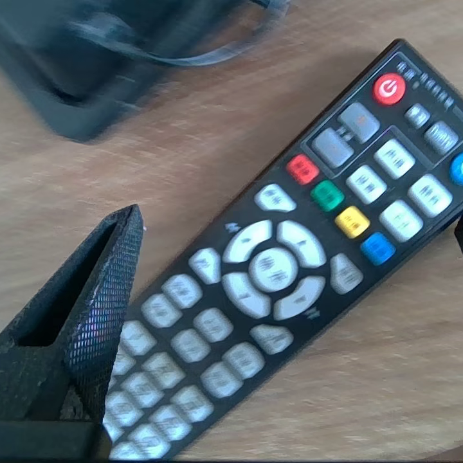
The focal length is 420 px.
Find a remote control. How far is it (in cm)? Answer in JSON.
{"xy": [394, 161], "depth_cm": 11.7}
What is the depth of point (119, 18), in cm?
9.9
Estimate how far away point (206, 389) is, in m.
0.144
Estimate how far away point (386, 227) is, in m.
0.120
